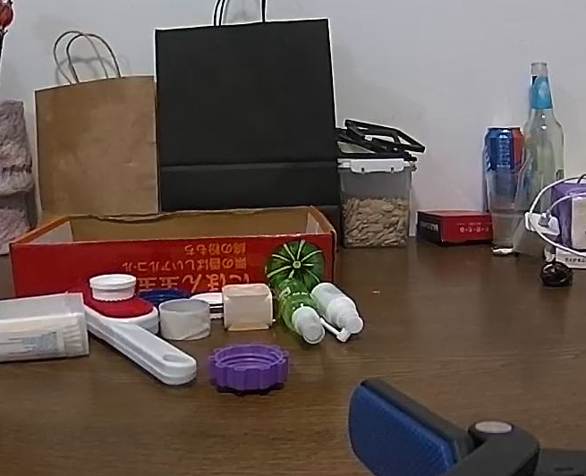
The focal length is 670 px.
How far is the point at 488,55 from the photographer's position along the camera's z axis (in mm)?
1003

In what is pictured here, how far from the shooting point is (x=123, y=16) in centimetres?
99.3

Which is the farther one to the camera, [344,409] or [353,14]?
[353,14]

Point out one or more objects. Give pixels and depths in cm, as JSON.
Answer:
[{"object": "red box", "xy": [169, 253], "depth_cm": 63.2}]

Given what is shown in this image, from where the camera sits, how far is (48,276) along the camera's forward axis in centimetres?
62.3

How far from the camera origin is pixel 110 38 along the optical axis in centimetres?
99.8

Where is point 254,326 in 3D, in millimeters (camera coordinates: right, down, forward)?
(-32, 76, 576)

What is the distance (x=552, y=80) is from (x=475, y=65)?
136 mm

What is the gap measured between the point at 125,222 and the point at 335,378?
0.475 m

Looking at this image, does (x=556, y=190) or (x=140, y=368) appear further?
(x=556, y=190)

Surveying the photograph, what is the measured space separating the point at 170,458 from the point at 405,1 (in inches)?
33.17

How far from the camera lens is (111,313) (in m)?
0.531

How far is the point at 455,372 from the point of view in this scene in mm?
467

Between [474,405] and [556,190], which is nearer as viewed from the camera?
[474,405]

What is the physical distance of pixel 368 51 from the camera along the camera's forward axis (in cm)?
100.4

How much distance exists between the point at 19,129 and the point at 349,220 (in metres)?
0.516

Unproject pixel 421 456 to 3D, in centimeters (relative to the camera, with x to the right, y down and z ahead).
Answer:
(2.3, 3.6, 10.6)

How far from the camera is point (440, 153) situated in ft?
3.382
